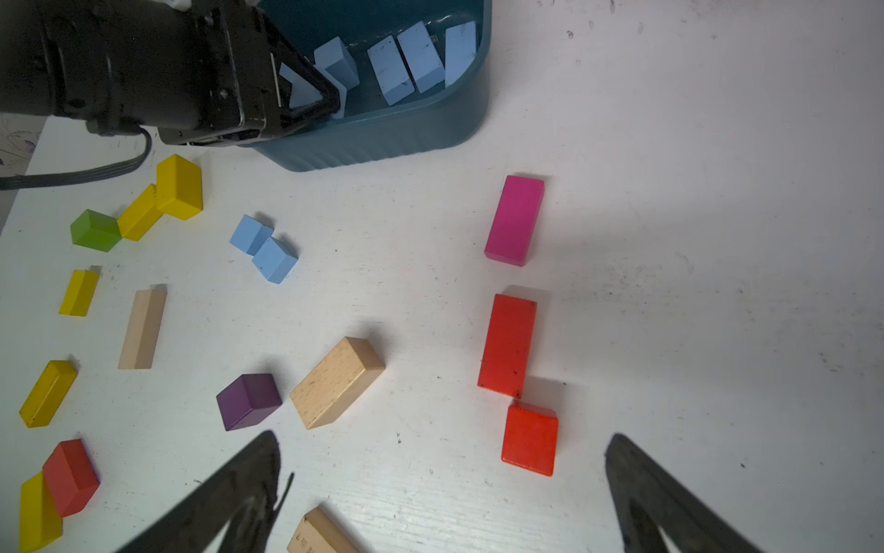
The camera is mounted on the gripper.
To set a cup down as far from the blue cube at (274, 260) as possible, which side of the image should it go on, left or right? Right
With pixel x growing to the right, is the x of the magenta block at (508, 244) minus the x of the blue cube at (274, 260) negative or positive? Positive
